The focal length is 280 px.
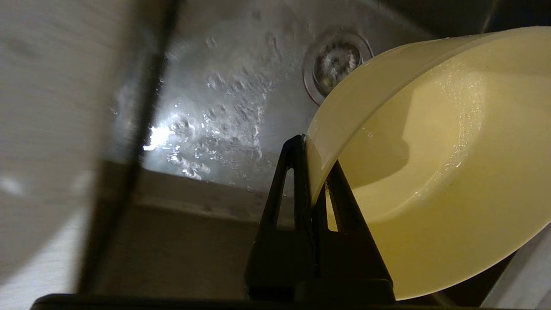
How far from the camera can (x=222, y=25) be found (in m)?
0.35

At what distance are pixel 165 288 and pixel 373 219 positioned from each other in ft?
0.78

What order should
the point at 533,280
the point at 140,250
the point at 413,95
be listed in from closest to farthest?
the point at 413,95, the point at 140,250, the point at 533,280

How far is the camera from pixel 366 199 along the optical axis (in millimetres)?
162

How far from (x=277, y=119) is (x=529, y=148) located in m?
0.32

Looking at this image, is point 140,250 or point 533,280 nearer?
point 140,250

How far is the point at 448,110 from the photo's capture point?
143mm

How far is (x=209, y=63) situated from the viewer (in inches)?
14.43

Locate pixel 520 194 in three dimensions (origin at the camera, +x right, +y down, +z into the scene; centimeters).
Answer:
(11.6, 1.6, 13.5)

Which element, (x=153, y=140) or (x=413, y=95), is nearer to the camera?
(x=413, y=95)

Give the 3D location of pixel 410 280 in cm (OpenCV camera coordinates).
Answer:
(6.4, 5.7, 13.7)

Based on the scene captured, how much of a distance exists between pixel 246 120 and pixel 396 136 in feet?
0.95

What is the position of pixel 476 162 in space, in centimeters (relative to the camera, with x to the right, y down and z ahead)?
(10.4, 0.0, 14.8)

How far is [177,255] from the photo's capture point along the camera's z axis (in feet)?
1.13

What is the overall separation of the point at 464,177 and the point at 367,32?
33.4 centimetres

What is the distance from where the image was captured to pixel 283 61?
1.301ft

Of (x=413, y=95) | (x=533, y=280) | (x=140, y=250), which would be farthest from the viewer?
(x=533, y=280)

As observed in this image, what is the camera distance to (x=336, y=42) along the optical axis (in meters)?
0.41

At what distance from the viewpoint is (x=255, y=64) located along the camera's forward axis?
0.39 meters

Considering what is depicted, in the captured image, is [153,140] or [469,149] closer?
[469,149]

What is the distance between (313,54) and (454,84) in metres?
0.30

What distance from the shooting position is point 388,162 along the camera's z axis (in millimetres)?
155

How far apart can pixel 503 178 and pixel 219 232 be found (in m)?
0.34
